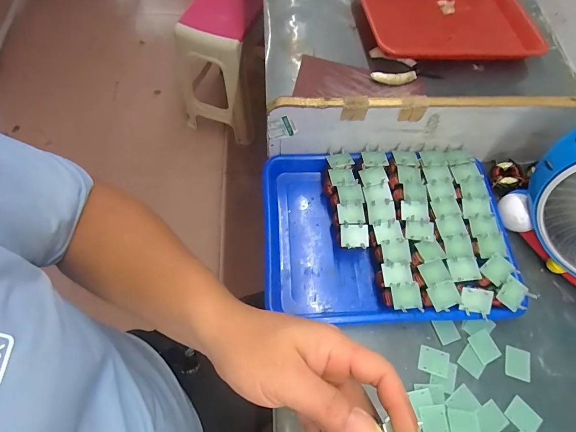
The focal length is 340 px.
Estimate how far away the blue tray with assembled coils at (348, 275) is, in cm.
46.9
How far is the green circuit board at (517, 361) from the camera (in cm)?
42.5
